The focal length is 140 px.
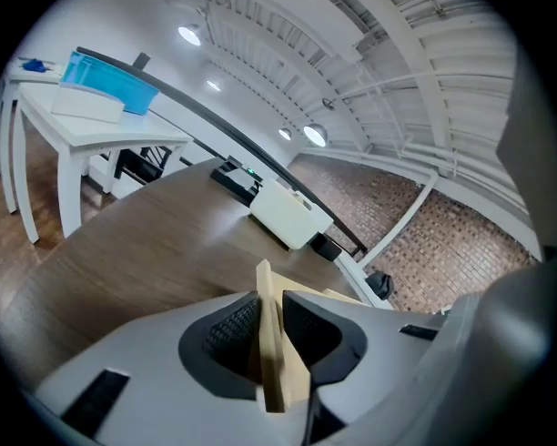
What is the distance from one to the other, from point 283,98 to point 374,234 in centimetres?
470.3

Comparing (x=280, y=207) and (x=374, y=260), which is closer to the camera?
(x=280, y=207)

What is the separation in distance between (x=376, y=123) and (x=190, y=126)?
20.329 feet

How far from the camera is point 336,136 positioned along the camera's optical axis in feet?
12.474

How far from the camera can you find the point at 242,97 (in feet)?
14.111

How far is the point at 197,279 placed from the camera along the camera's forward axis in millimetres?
150

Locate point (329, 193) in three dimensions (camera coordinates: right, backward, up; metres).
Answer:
(1.311, -3.343, 0.749)

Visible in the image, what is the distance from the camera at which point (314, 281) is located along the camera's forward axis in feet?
1.239

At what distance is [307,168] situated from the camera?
493.4 cm

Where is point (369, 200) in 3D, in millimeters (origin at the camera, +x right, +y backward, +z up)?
(1740, -2362, 419)

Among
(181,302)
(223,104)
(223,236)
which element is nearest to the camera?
(181,302)

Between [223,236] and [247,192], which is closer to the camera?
[223,236]

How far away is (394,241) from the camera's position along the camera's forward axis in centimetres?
169.4

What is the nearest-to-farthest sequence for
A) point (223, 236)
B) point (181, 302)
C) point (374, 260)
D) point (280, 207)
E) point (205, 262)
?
point (181, 302)
point (205, 262)
point (223, 236)
point (280, 207)
point (374, 260)

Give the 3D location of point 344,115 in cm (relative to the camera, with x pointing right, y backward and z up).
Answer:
(144.3, -234.1, 231.5)

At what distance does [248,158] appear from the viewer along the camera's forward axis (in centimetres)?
561.7

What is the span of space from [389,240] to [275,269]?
2146 millimetres

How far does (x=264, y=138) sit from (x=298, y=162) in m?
1.850

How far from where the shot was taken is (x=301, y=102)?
3.355 meters

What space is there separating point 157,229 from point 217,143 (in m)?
6.258

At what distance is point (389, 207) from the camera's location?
1.967 metres

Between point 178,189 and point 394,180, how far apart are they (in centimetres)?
308.1

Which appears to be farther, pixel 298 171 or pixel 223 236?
pixel 298 171
